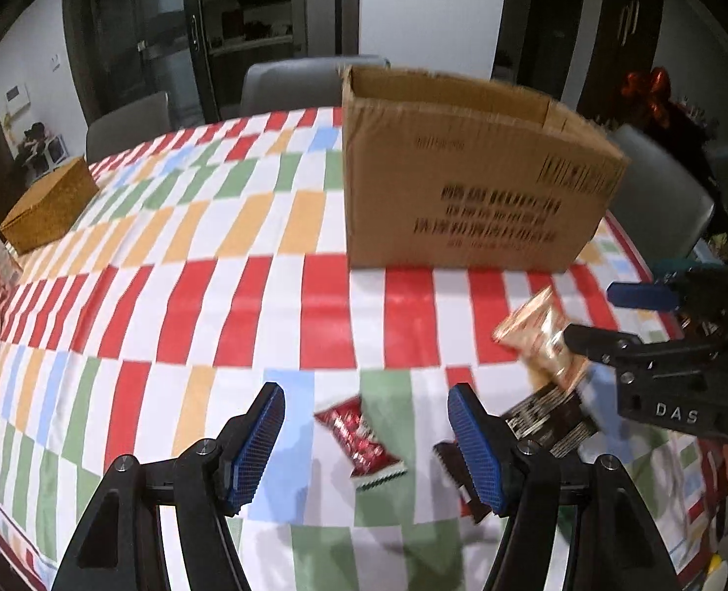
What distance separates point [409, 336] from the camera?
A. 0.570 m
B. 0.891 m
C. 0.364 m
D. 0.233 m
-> D
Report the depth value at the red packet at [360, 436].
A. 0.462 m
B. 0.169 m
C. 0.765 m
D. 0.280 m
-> B
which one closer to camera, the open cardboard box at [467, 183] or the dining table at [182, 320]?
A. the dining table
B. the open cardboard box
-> B
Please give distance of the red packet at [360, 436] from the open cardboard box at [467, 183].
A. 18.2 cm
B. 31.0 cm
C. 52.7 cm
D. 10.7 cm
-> A
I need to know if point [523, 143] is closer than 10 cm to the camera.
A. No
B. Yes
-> A
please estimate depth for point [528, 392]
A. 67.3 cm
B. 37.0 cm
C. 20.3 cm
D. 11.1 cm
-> C
